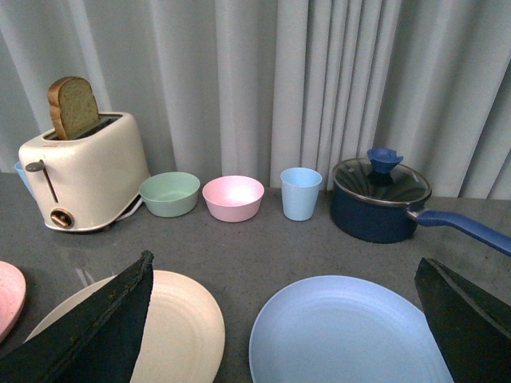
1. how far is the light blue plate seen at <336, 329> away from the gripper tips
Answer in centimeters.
33.8 centimeters
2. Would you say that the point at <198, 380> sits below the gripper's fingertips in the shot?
yes
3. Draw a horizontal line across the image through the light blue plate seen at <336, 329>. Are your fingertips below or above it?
above
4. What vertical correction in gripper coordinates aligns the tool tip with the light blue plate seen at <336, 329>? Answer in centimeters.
down 27.0 centimeters
